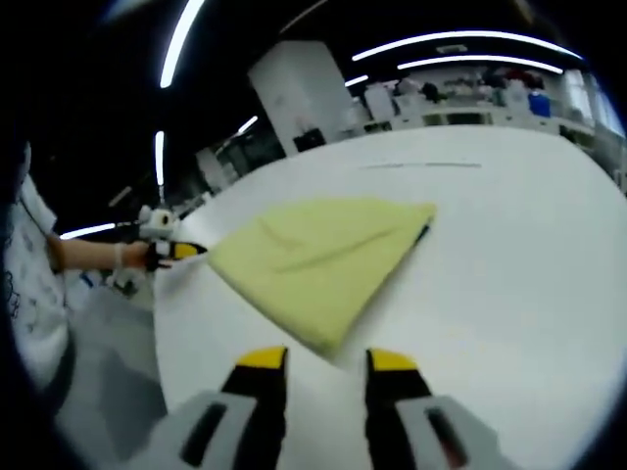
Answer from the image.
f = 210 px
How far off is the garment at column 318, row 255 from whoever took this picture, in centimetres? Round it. approx. 24 cm
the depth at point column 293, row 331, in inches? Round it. approx. 7 in
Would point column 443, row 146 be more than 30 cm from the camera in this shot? yes
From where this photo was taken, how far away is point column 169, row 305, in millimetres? approx. 306 mm
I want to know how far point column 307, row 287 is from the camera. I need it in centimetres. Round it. approx. 20 cm
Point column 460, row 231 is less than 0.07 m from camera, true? no
